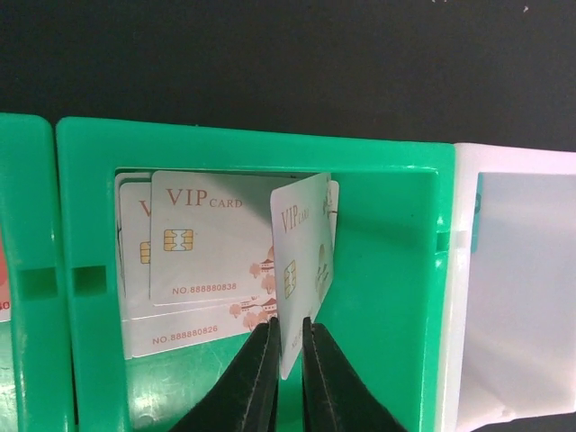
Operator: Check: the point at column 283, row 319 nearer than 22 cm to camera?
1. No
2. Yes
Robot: 2. Yes
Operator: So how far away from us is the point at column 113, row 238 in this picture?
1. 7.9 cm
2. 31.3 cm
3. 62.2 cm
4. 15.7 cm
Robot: 1. 7.9 cm
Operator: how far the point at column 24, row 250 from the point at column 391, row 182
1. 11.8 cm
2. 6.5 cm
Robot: 1. 11.8 cm
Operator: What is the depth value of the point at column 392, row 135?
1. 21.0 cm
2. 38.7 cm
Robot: 1. 21.0 cm
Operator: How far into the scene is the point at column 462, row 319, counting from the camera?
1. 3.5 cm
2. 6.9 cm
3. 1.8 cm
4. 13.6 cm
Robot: 4. 13.6 cm
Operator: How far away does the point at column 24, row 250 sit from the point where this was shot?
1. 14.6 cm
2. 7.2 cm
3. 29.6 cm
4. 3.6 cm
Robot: 2. 7.2 cm
